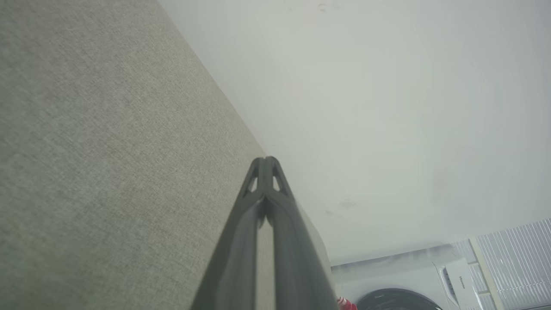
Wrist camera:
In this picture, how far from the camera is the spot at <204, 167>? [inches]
Around 9.9in

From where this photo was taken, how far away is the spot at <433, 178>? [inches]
Around 30.4in

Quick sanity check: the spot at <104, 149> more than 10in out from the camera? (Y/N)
N

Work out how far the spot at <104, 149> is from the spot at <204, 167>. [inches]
Around 4.2in

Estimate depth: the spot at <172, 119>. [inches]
Around 9.2in

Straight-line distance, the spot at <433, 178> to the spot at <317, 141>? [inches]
Around 18.7in

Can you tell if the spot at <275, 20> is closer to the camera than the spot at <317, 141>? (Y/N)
Y

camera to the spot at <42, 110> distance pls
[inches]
Around 5.1in

